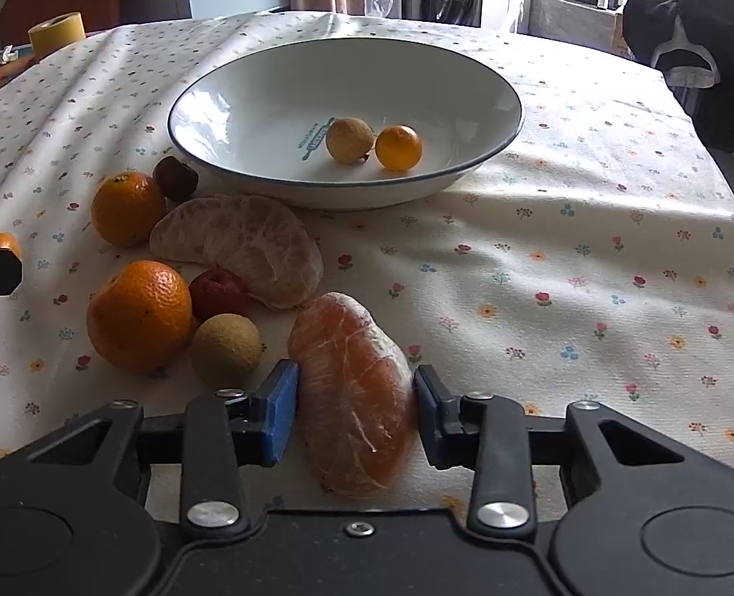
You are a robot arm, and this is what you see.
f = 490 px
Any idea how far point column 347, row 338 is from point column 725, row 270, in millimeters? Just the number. 206
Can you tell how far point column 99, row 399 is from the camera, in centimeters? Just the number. 17.2
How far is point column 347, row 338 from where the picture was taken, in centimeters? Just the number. 14.2
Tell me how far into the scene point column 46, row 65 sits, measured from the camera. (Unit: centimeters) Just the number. 44.9
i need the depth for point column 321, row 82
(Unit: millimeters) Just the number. 330
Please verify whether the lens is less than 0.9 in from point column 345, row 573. No
